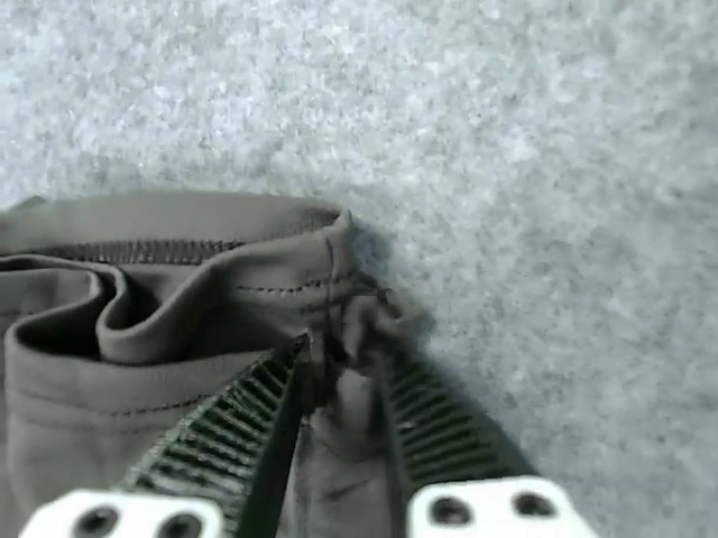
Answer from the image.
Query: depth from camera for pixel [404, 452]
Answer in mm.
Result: Maybe 90 mm.
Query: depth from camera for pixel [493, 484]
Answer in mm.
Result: Maybe 78 mm.
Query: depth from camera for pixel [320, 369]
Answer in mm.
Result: Maybe 123 mm.
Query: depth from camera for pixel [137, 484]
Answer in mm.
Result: Maybe 83 mm.
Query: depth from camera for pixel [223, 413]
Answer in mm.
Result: Maybe 100 mm.
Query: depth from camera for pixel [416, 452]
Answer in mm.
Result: Maybe 90 mm.
